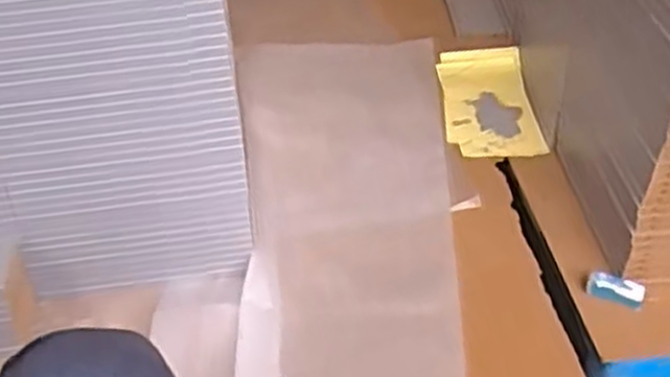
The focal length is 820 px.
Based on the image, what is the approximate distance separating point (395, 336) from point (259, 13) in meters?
0.739

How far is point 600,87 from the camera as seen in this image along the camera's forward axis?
47.72 inches

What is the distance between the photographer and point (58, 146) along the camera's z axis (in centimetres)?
84.2

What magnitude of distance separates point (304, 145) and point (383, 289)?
0.989 ft

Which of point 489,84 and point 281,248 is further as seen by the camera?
point 489,84

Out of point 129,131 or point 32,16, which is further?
point 129,131

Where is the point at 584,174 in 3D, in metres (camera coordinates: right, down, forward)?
(0.377, -0.020, 1.259)

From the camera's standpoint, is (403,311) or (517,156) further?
(517,156)

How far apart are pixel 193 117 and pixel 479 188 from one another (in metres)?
0.430

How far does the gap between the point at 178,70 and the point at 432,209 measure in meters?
0.399

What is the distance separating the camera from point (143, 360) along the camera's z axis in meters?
0.482

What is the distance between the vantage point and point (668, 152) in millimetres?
838

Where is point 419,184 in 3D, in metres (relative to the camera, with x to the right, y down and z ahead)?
(0.113, -0.006, 1.102)

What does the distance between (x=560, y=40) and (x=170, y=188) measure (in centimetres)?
67.4

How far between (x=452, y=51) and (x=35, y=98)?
0.746 m

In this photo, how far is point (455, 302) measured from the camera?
3.144 feet

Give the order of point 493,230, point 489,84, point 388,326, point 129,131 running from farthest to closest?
point 489,84, point 493,230, point 388,326, point 129,131

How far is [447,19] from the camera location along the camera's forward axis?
1.388 metres

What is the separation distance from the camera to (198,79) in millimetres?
836

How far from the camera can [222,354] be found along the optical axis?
88.8 centimetres

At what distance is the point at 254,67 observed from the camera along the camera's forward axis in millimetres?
1349

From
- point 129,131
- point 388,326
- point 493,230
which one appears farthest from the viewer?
point 493,230

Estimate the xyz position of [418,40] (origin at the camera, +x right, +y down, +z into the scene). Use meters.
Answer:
(0.138, -0.246, 1.374)
